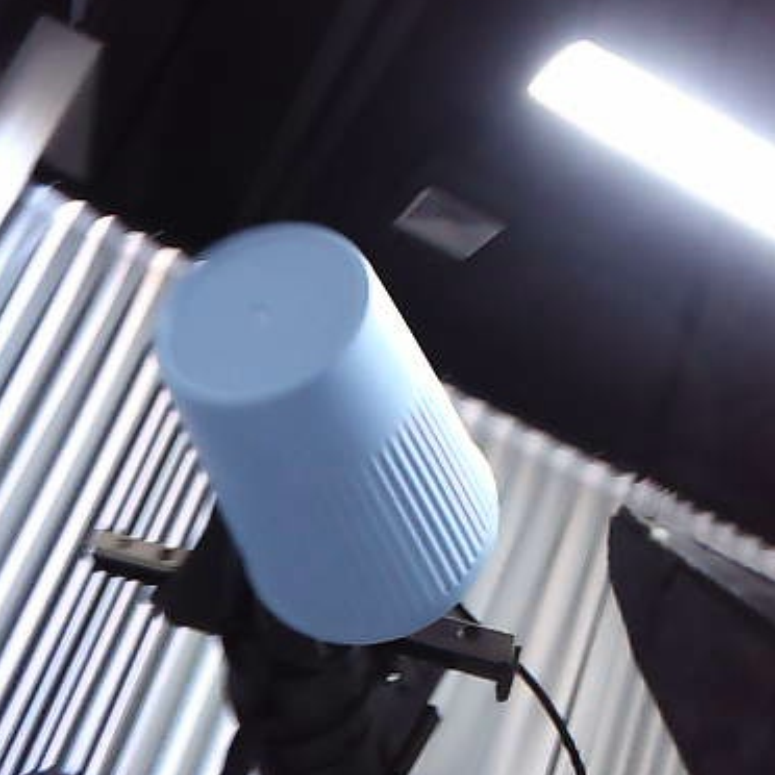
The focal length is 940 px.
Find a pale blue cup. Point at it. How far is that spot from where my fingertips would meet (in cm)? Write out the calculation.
Where the fingertips would meet: at (292, 542), depth ≈ 13.3 cm
Pale blue cup: at (353, 484), depth ≈ 24.5 cm
Forward = object depth - fingertip depth = 24.5 - 13.3 = 11.2 cm
Right of the fingertips ≈ 1.6 cm
Down from the fingertips ≈ 0.8 cm
Distance = √(forward² + right² + down²) = √(11.2² + 1.6² + 0.8²) = 11.3 cm
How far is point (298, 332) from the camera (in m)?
0.245
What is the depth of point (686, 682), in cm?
11.2
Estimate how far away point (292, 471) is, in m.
0.246
